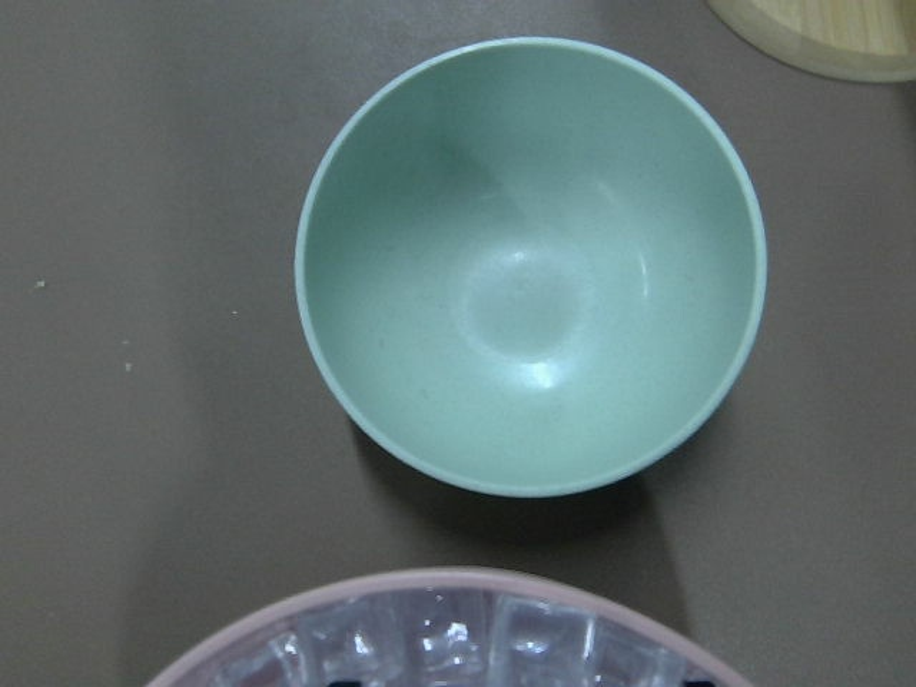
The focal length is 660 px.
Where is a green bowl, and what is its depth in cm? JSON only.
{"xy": [533, 249], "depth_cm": 24.4}
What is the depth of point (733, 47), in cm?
25.2
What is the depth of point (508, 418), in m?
0.228
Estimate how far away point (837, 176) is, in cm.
24.3
